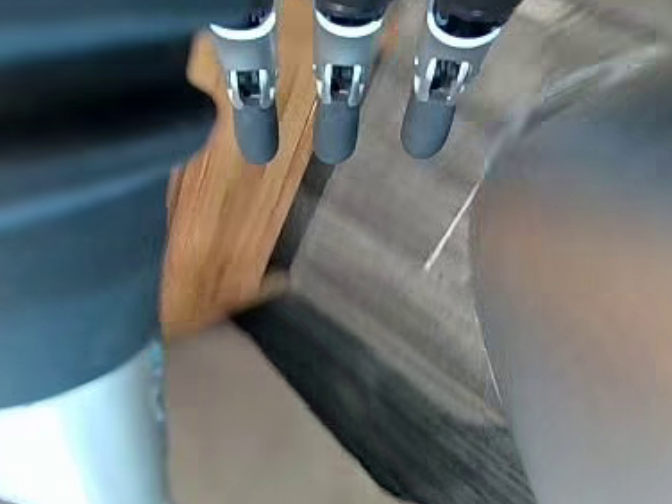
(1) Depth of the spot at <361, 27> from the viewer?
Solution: roughly 14.3 centimetres
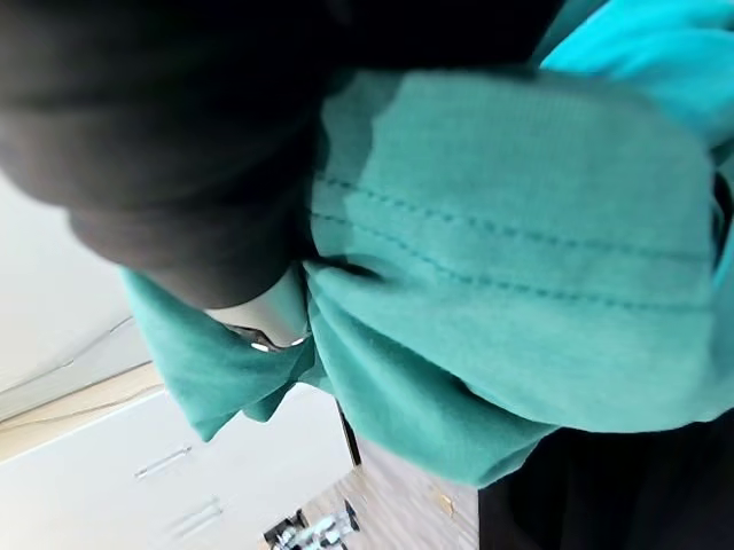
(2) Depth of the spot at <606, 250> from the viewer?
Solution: roughly 7.2 centimetres
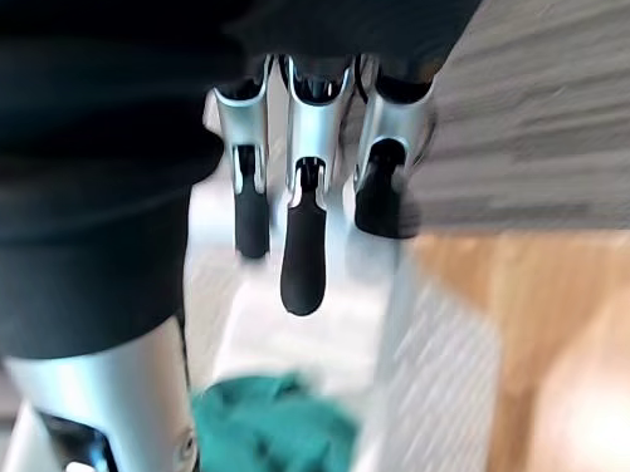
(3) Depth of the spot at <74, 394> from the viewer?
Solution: roughly 5.7 centimetres
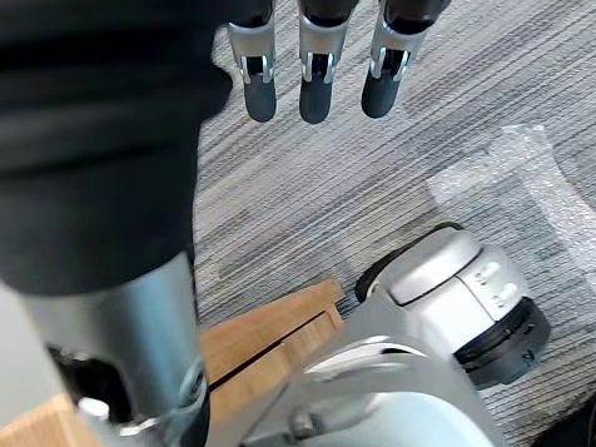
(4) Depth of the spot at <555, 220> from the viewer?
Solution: roughly 56.2 centimetres
